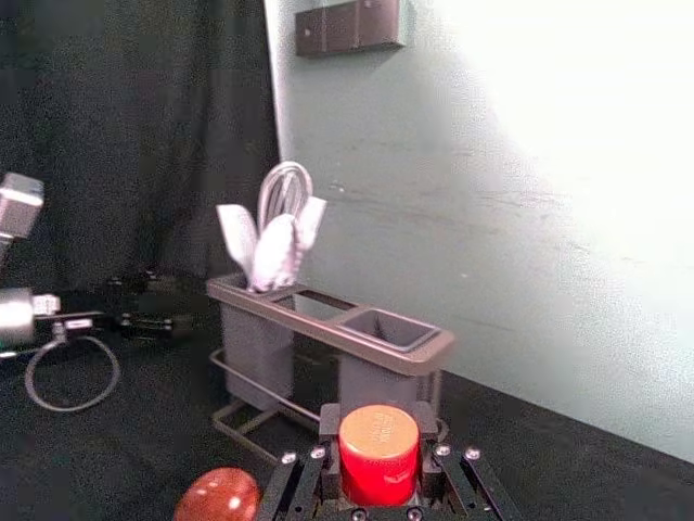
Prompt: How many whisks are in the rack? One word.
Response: One

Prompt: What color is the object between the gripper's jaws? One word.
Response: Red

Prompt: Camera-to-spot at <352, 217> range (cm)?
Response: 99.6 centimeters.

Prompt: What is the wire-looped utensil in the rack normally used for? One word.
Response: Whisking

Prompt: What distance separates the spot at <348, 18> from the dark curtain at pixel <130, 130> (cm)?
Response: 47.6 centimeters.

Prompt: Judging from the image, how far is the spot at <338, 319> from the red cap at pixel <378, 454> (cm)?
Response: 20.4 centimeters.

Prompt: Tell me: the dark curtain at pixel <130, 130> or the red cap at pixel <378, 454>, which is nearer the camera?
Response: The red cap.

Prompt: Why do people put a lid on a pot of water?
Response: To boil it faster

